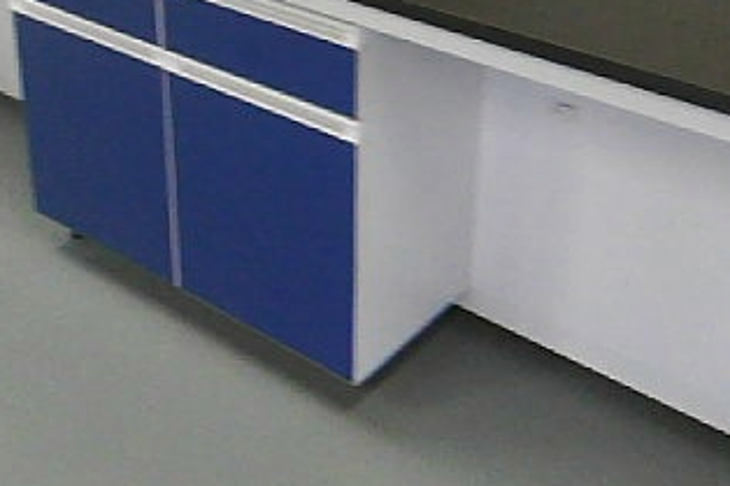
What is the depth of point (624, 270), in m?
1.80
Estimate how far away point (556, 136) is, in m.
1.80
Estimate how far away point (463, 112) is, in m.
1.85
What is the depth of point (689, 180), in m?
1.69
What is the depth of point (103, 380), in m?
1.97
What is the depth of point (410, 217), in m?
1.80
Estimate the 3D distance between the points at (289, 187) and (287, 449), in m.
0.42
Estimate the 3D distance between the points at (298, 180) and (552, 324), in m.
0.55
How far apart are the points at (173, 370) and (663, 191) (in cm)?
88.4
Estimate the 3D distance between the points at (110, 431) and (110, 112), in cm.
53.3
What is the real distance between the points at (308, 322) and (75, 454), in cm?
41.6
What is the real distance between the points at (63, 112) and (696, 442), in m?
1.21
